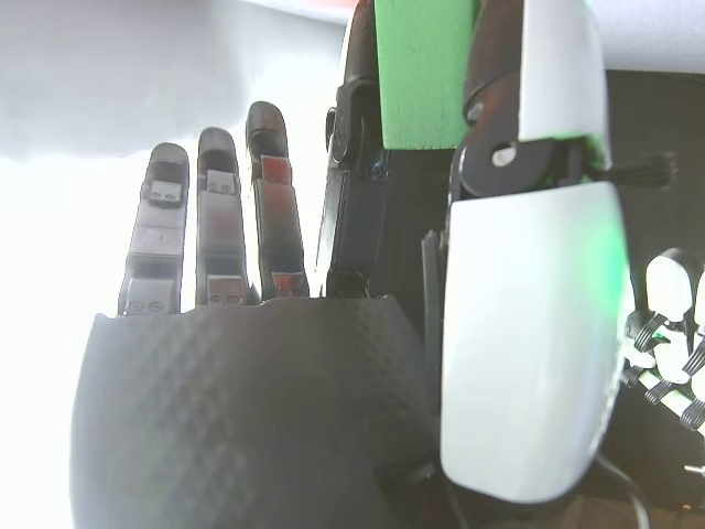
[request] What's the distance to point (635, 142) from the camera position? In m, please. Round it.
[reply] 0.50 m
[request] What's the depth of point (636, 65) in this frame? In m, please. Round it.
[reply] 0.44 m
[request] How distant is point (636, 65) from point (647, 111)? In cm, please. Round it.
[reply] 8 cm
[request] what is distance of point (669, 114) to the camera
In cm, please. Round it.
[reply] 48 cm
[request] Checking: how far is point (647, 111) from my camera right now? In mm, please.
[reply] 485 mm
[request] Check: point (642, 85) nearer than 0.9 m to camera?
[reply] yes
